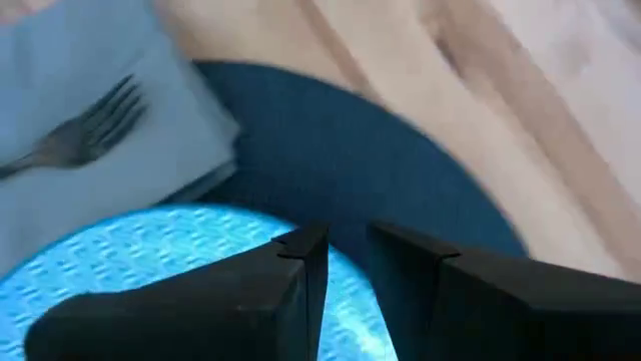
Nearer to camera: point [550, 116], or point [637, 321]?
Point [637, 321].
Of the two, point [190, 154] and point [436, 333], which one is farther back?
Point [190, 154].
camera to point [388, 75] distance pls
Approx. 18.1 cm.
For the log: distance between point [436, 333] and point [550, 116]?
Approx. 17.7 cm.
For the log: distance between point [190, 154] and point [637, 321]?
Approx. 15.7 cm.
